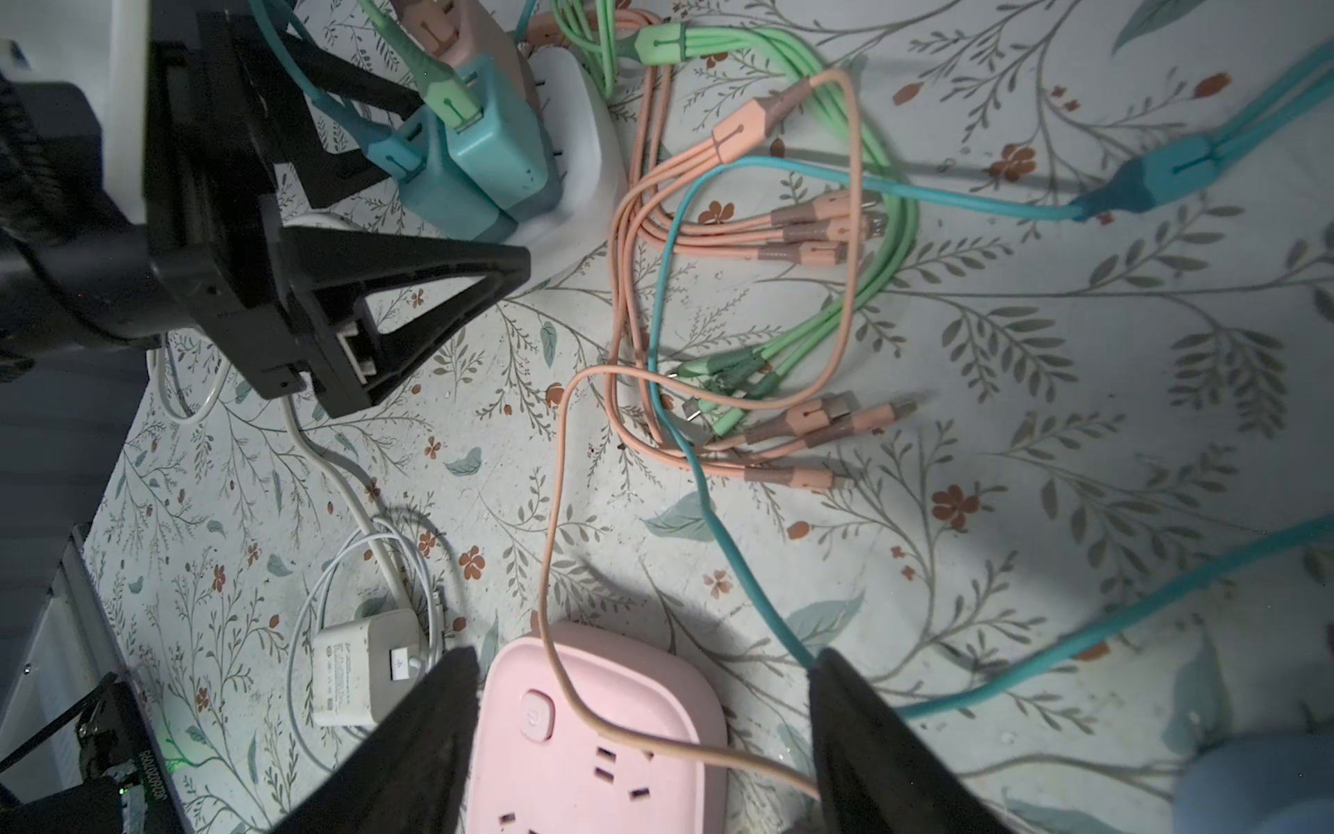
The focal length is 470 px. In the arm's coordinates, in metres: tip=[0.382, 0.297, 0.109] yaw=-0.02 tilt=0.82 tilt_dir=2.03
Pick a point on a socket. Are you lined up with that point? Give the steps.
Socket: at (558, 780)
Going straight down, the gripper lands at: (750, 601)
Error right in the image ~ -0.069 m
Error up in the image ~ -0.058 m
Image right, in the arm's axes = (cos(yaw), sin(yaw)) = (cos(-0.02), sin(-0.02)) = (1.000, -0.020)
Image up, in the arm's axes = (-sin(yaw), cos(yaw)) = (0.020, 1.000)
Move = error right * image right + error up * image up = -0.069 * (1.000, -0.020) + (-0.058) * (0.020, 1.000) = (-0.070, -0.057) m
Target = tip + move = (0.382, 0.297) + (-0.070, -0.057) = (0.312, 0.240) m
Distance to move = sqrt((-0.070)**2 + (-0.057)**2) = 0.090 m
Lined up (within 0.02 m)? 0.090 >= 0.02, so no
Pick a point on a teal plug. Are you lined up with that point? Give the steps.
Teal plug: at (502, 154)
Going straight down, the gripper lands at: (750, 601)
Error right in the image ~ -0.075 m
Error up in the image ~ 0.164 m
Image right, in the arm's axes = (cos(yaw), sin(yaw)) = (cos(-0.02), sin(-0.02)) = (1.000, -0.020)
Image up, in the arm's axes = (-sin(yaw), cos(yaw)) = (0.020, 1.000)
Move = error right * image right + error up * image up = -0.075 * (1.000, -0.020) + 0.164 * (0.020, 1.000) = (-0.072, 0.166) m
Target = tip + move = (0.382, 0.297) + (-0.072, 0.166) = (0.310, 0.463) m
Distance to move = sqrt((-0.072)**2 + 0.166**2) = 0.181 m
Lined up (within 0.02 m)? 0.181 >= 0.02, so no
